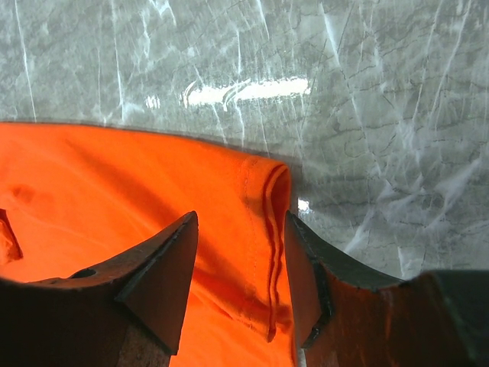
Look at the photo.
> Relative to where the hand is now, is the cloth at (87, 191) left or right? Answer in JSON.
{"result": "left"}
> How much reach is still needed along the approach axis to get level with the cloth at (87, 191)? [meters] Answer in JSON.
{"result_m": 0.065}
